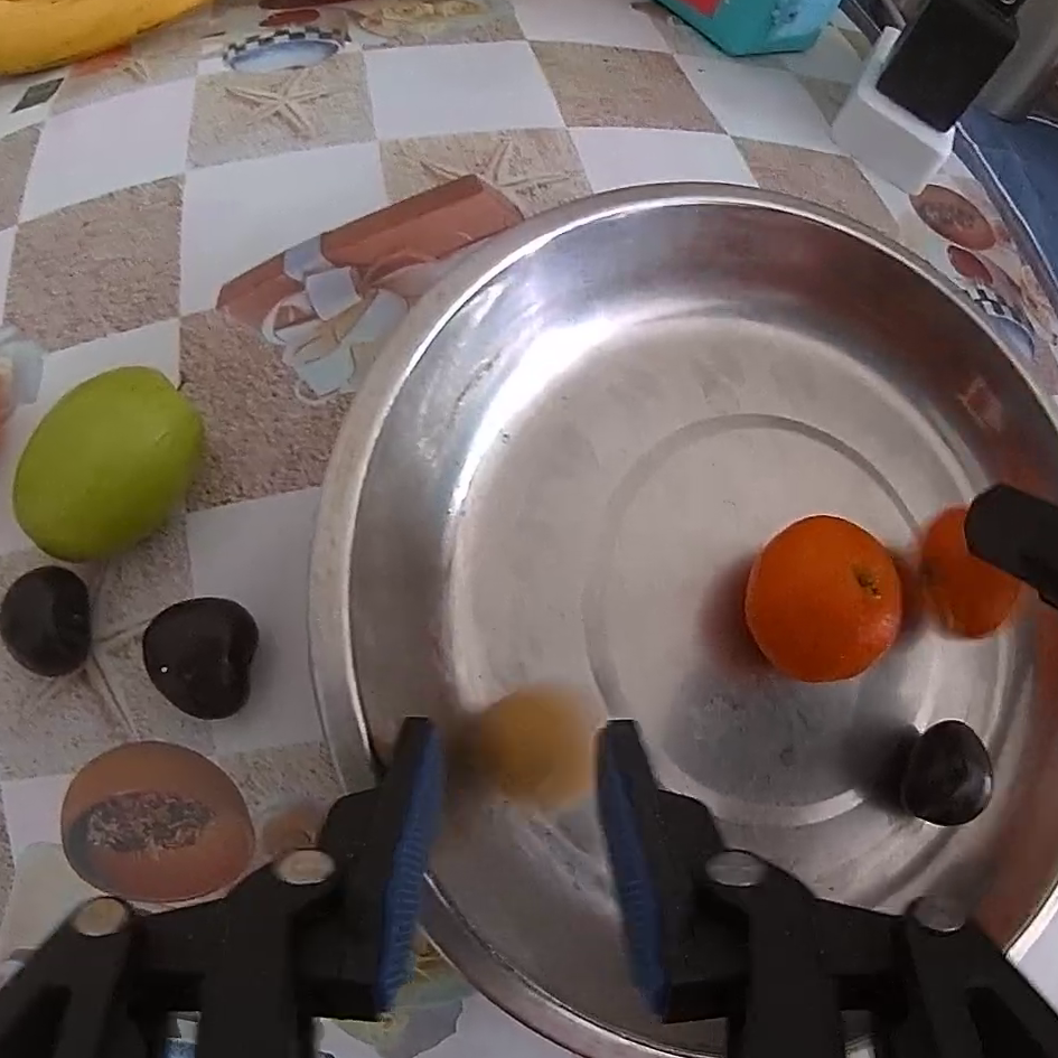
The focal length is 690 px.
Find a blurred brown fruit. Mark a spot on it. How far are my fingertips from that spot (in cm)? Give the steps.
Where the fingertips would meet: pixel (509, 734), depth ≈ 13.1 cm
Blurred brown fruit: pixel (530, 751), depth ≈ 15.0 cm
Ahead = object depth - fingertip depth = 15.0 - 13.1 = 1.9 cm
Right of the fingertips ≈ 0.5 cm
Down from the fingertips ≈ 0.9 cm
Total distance = √(ahead² + right² + down²) = √(1.9² + 0.5² + 0.9²) = 2.2 cm
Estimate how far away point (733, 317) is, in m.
0.19
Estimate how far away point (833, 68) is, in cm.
25.8
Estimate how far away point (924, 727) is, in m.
0.17
